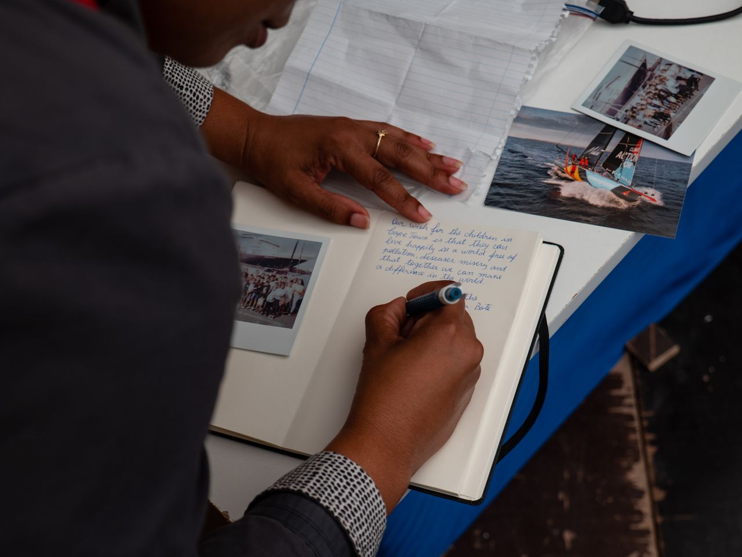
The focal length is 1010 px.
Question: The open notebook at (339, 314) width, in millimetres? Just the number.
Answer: 231

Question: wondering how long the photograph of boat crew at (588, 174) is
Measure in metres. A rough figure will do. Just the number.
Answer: 0.15

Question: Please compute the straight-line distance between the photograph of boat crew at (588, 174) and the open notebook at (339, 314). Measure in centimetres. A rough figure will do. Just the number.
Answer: 23

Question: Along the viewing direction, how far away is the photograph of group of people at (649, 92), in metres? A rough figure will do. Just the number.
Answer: 0.84

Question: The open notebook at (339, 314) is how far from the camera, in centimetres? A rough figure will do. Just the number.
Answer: 73

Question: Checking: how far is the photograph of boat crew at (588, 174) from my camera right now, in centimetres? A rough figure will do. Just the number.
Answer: 79

